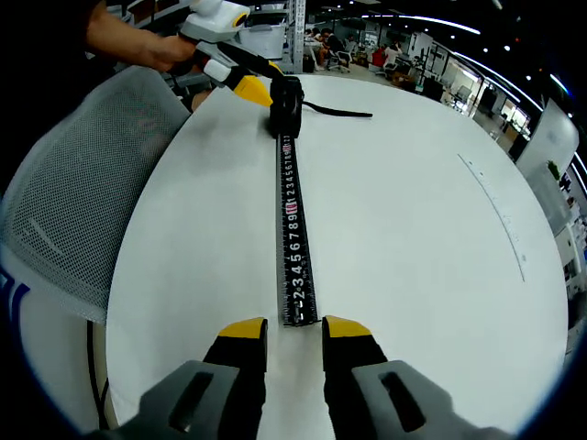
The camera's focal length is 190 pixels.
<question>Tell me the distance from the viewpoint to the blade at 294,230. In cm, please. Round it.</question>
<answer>16 cm.</answer>
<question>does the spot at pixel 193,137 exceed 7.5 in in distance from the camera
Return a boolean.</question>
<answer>True</answer>
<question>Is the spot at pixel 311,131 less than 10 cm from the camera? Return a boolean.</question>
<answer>False</answer>
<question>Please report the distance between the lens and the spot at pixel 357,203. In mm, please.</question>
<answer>195 mm.</answer>
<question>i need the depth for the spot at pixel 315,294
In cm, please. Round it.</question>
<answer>14 cm.</answer>
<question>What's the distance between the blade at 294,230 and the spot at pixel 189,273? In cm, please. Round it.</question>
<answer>10 cm.</answer>
